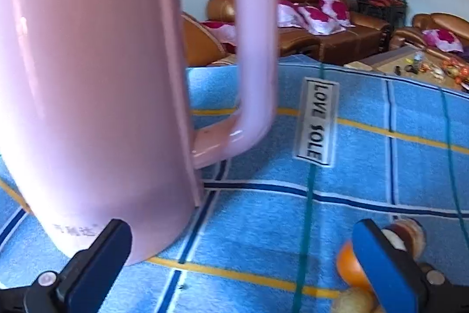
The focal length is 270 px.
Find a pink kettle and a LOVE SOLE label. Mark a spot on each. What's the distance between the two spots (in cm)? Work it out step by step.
Pink kettle: pixel (87, 65), depth ≈ 9.4 cm
LOVE SOLE label: pixel (316, 120), depth ≈ 24.8 cm
Difference across the image ≈ 13.7 cm
Depth difference = 24.8 - 9.4 = 15.4 cm
Straight-line distance = sqrt(difference across the image^2 + depth difference^2) = sqrt(13.7^2 + 15.4^2) = 20.6 cm
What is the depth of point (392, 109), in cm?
24.7
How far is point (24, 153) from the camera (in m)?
0.099
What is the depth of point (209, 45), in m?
0.876
